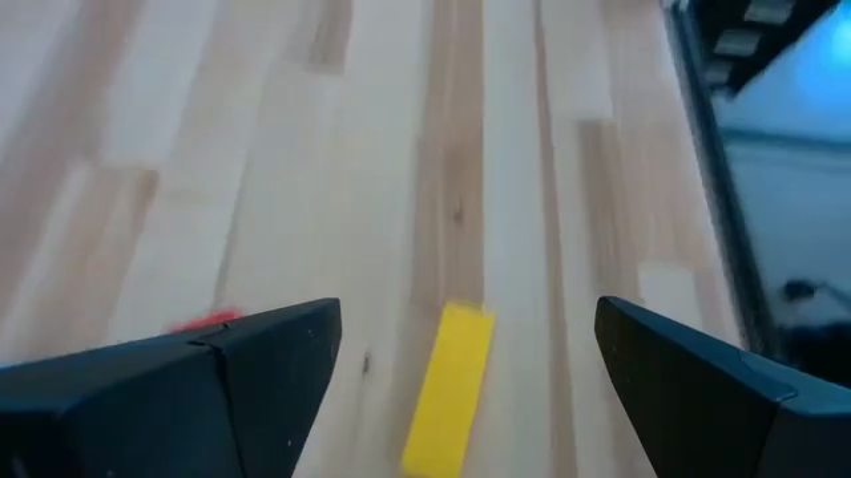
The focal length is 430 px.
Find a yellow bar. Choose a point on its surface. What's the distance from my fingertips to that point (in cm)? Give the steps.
Where the fingertips would meet: pixel (469, 318), depth ≈ 11.0 cm
Yellow bar: pixel (451, 389), depth ≈ 18.6 cm
Ahead = object depth - fingertip depth = 18.6 - 11.0 = 7.6 cm
Right of the fingertips ≈ -0.1 cm
Down from the fingertips ≈ 4.4 cm
Straight-line distance = √(ahead² + right² + down²) = √(7.6² + (-0.1)² + 4.4²) = 8.8 cm
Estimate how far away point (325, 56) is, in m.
0.27
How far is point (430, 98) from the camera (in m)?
0.27
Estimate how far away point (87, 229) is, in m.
0.21
